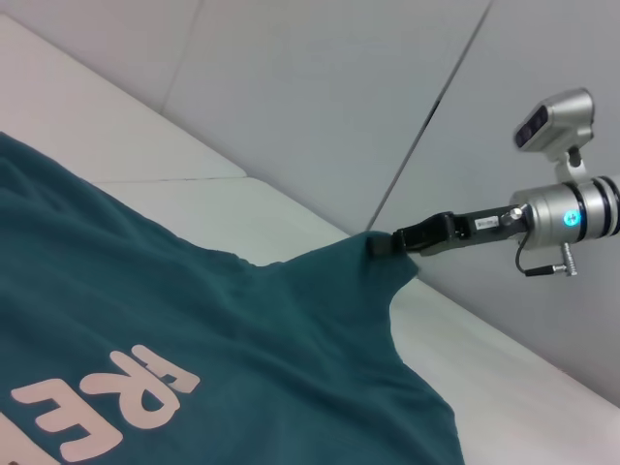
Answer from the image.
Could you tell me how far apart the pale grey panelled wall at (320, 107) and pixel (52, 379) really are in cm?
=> 58.7 cm
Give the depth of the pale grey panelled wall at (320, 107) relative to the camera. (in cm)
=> 81.5 cm
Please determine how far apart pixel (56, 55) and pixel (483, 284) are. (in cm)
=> 72.0 cm
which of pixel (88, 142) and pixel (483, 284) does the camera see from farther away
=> Pixel (483, 284)
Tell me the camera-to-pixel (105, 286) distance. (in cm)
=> 40.6 cm
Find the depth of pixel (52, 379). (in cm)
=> 30.8 cm
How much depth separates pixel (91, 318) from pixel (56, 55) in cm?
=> 55.7 cm
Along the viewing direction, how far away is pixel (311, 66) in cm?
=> 81.1 cm
